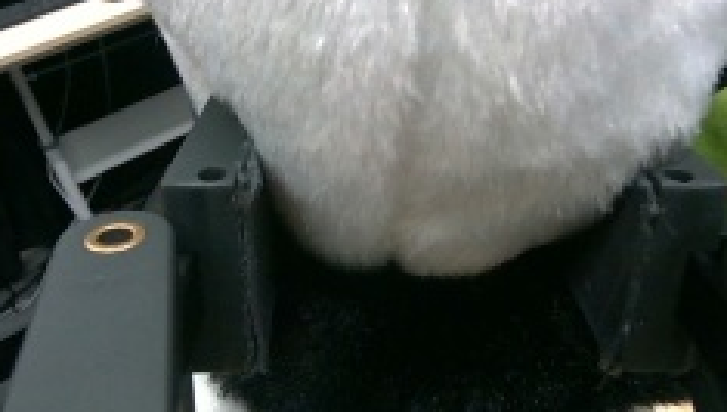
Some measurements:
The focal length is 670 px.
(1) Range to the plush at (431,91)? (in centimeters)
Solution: The depth is 7.1cm.
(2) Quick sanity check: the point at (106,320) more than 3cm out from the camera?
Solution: yes
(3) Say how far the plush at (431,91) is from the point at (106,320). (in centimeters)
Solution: roughly 3.9cm
